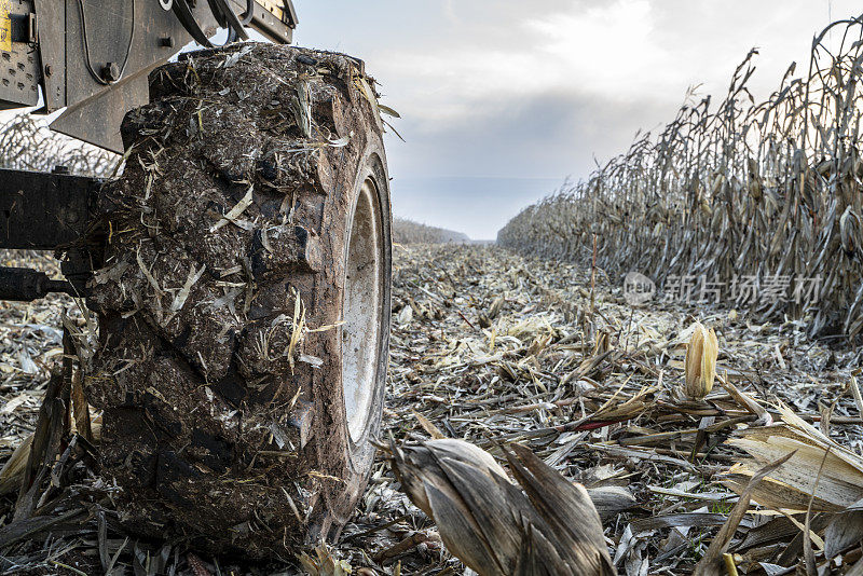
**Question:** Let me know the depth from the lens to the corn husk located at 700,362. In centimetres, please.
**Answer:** The depth is 201.8 centimetres.

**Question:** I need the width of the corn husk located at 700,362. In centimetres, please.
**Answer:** About 7.6 centimetres, judging by the image.

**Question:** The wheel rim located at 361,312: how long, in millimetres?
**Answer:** Roughly 653 millimetres.

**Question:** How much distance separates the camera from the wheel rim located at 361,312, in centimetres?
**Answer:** Maybe 196.7 centimetres.

